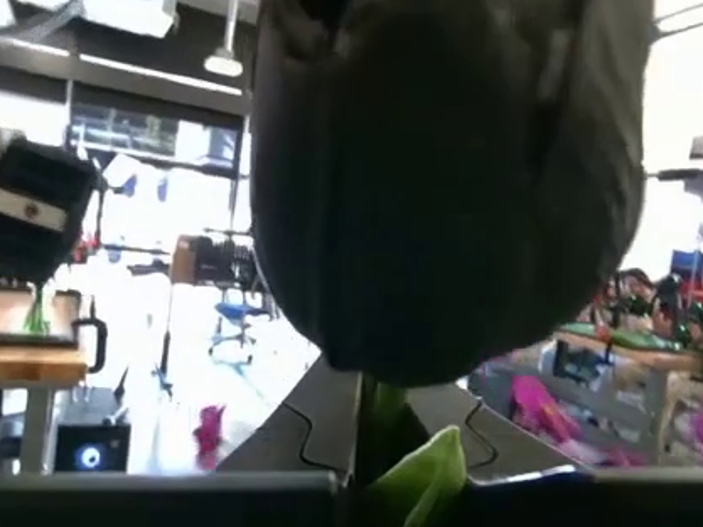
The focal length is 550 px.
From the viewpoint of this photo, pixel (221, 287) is 4.0 metres away.
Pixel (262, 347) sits 5.0 metres from the camera.
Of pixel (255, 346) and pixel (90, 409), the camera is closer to pixel (90, 409).
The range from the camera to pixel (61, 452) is 1.7 metres.
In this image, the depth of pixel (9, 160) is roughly 0.2 metres.
